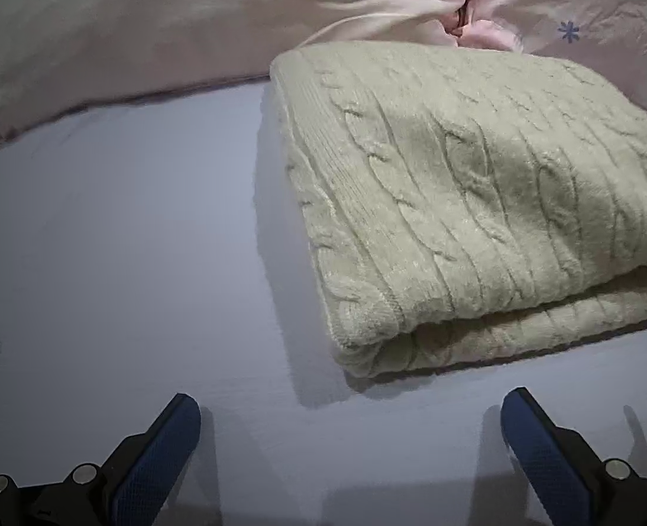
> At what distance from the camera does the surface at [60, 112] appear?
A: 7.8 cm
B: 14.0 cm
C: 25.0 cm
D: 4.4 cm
C: 25.0 cm
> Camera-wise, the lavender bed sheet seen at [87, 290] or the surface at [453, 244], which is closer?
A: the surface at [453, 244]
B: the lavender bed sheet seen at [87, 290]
A: the surface at [453, 244]
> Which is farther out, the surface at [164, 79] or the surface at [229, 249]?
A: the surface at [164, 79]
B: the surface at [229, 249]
A: the surface at [164, 79]
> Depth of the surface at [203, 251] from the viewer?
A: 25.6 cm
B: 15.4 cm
B: 15.4 cm
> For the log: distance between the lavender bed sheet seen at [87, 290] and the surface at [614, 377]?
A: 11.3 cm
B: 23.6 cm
B: 23.6 cm
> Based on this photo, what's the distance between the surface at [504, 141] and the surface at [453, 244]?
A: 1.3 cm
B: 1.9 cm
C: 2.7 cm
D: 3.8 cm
D: 3.8 cm
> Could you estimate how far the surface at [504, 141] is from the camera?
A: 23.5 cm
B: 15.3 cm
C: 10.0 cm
C: 10.0 cm
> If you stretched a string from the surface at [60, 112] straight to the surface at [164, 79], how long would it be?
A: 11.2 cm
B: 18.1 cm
A: 11.2 cm
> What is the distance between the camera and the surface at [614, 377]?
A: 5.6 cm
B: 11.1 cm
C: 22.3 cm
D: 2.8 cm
B: 11.1 cm
